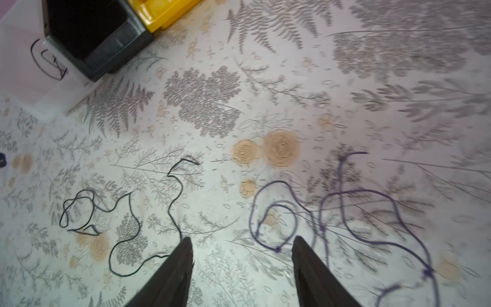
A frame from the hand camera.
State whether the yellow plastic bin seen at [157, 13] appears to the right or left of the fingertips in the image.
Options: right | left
left
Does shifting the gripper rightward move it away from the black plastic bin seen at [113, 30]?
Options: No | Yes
Yes
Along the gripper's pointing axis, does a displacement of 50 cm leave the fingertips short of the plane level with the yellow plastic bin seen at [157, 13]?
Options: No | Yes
No
